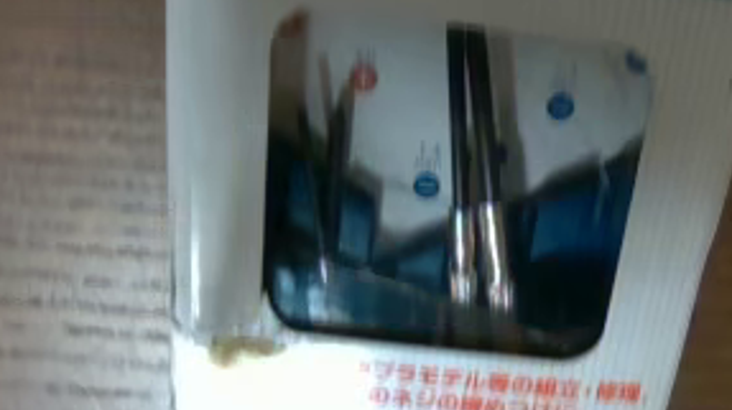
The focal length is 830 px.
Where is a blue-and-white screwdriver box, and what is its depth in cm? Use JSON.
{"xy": [452, 21], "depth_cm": 10.3}
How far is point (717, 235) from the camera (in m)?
0.14
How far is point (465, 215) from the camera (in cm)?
11.6
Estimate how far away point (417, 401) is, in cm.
12.3
